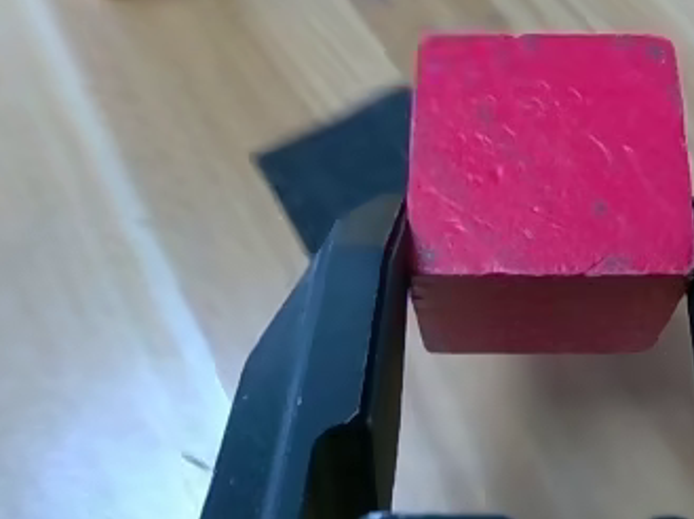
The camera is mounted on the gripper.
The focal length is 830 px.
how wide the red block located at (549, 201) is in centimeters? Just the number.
4.0

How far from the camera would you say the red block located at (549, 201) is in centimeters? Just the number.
11.8

